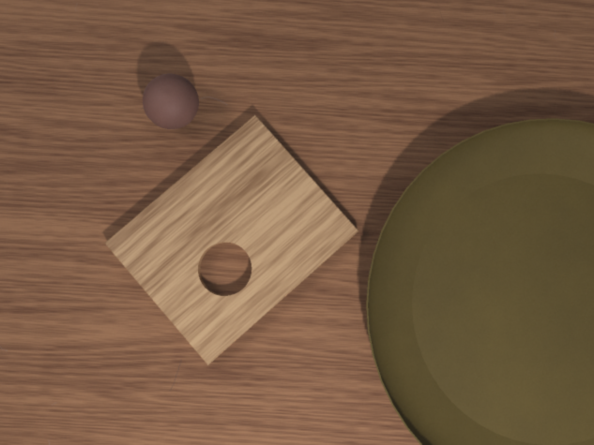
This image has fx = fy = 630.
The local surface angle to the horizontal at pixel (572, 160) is 20 deg.
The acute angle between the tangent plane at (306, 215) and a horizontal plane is 0 deg.
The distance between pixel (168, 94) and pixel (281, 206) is 11.2 cm.
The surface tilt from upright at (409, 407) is 55 deg.
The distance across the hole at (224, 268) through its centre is 3.8 cm.
